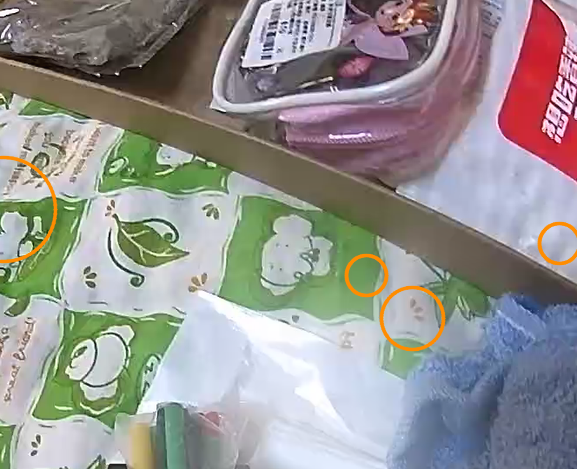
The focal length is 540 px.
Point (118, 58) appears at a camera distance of 15.8 cm.
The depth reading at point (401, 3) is 13.4 cm.
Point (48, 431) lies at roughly 13.0 cm from the camera.
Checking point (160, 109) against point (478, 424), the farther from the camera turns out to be point (160, 109).
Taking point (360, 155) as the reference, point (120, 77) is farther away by 3.6 cm.
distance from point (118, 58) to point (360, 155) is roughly 8.3 cm
